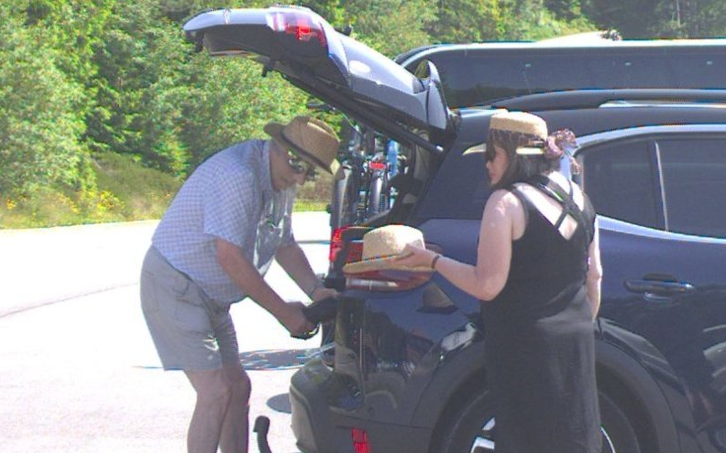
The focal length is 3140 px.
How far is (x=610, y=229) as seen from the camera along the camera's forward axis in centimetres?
999

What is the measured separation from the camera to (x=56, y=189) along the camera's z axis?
2934 inches

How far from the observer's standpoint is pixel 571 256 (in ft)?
32.5

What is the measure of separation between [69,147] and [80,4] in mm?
7629

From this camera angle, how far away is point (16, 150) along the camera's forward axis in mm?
73451

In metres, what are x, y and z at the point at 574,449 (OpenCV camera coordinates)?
(0.67, 0.71, 9.97)

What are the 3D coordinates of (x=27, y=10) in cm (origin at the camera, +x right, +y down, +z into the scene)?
(-831, -531, 7791)

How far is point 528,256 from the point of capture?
9.90 metres

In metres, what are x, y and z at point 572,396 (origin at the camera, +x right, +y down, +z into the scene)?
(0.67, 0.54, 9.96)

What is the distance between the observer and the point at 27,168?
74234 millimetres

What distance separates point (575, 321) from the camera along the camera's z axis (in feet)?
32.6

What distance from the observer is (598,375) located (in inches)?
393

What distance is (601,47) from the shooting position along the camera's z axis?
53457mm

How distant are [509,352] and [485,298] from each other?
0.20 metres
